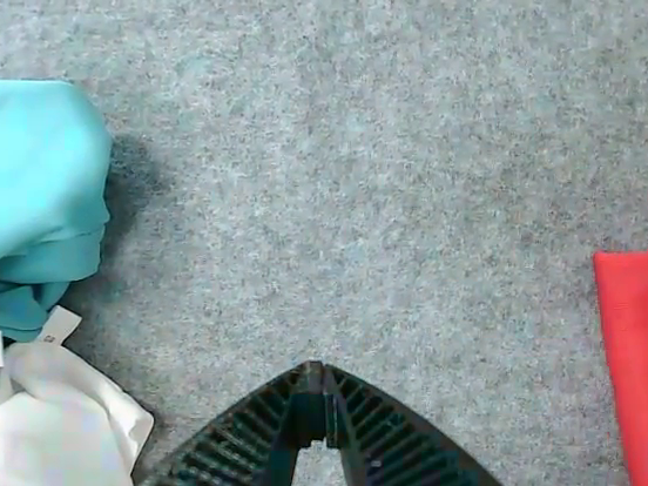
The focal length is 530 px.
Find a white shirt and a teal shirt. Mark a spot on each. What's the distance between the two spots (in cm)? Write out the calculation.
White shirt: at (42, 459), depth ≈ 19.6 cm
Teal shirt: at (36, 189), depth ≈ 18.7 cm
Offset in the image plane ≈ 9.7 cm
Depth offset = 19.6 - 18.7 = 0.9 cm
Straight-line distance = sqrt(offset in the image plane^2 + depth offset^2) = sqrt(9.7^2 + 0.9^2) = 9.7 cm
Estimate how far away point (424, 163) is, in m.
0.229
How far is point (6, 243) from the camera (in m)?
0.187
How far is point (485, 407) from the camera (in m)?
0.231
